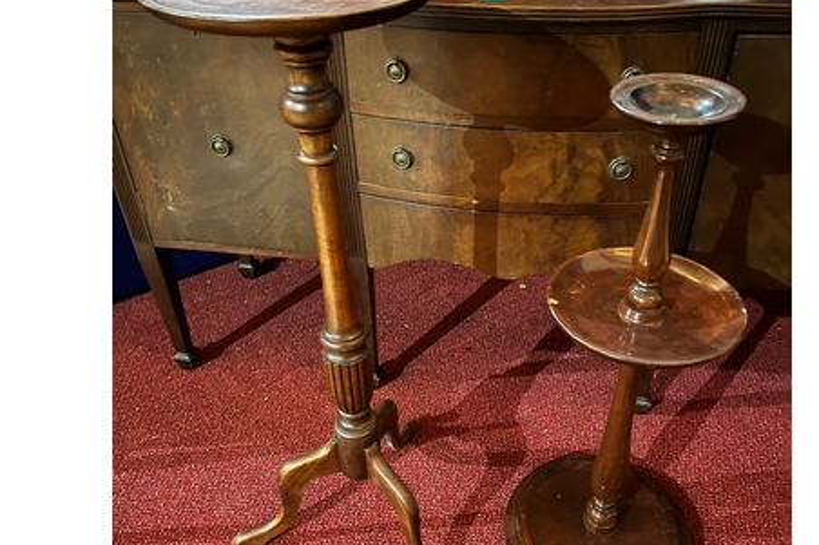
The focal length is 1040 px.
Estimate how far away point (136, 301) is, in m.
2.384
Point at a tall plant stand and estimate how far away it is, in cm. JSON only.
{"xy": [312, 113], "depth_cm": 136.8}
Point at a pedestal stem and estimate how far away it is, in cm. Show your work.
Pixel: (332, 248)
Edge pixels: (303, 42), (361, 477)
Span in pixels = √((361 − 303)² + (477 − 42)²) = 439 px
True span ≈ 63.3 cm
Distance = focal length × true span / span in pixels = 1040 × 63.3 / 439 = 150.0 cm
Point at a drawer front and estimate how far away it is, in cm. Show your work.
Pixel: (504, 73)
Edge pixels: (348, 80), (693, 69)
Span in pixels = √((693 − 348)² + (80 − 69)²) = 345 px
True span ≈ 54.5 cm
Distance = focal length × true span / span in pixels = 1040 × 54.5 / 345 = 164.3 cm
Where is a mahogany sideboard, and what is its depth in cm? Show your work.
Pixel: (461, 116)
Edge pixels: (118, 138), (787, 100)
Span in pixels = √((787 − 118)² + (138 − 100)²) = 670 px
True span ≈ 111.9 cm
Distance = focal length × true span / span in pixels = 1040 × 111.9 / 670 = 173.7 cm
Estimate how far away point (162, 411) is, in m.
2.044
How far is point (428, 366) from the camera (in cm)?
216.8
